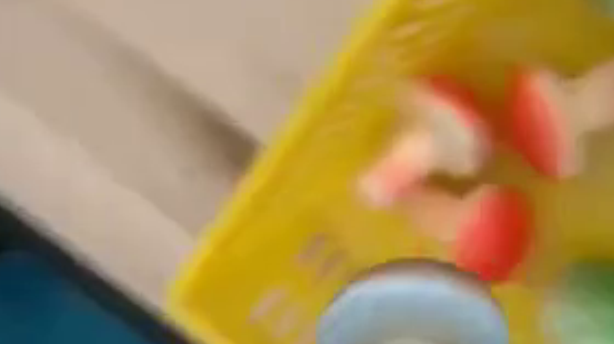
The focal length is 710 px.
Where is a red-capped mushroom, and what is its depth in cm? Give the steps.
Position in the image: (479, 224)
Edge pixels: (449, 245), (505, 186)
Size in pixels = sqrt((505 - 449)^2 + (245 - 186)^2) = 81 px
Physical size: about 2.0 cm
Distance from the camera = focal length * physical size / size in pixels = 710 * 2.0 / 81 = 17.5 cm
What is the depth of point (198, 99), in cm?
21.1
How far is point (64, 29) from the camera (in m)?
0.215
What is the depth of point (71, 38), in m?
0.216
